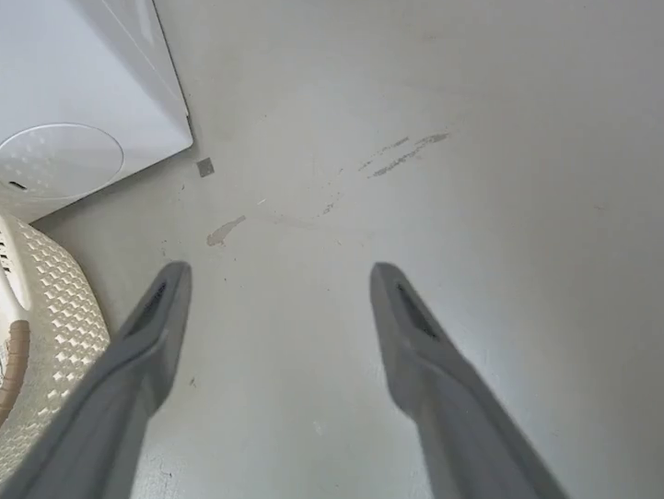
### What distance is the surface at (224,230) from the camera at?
0.441 m

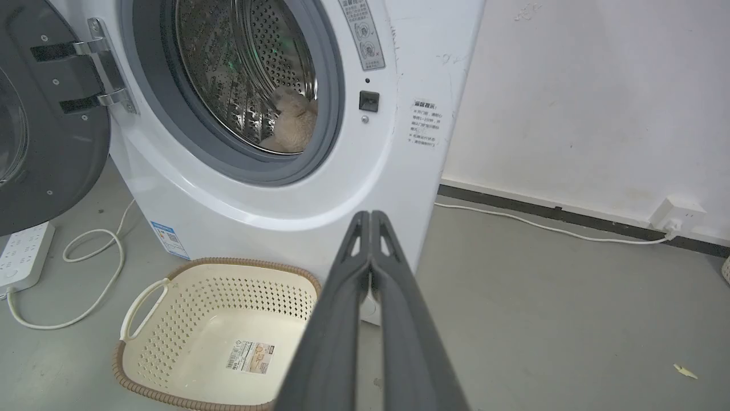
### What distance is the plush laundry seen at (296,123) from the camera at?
0.567 m

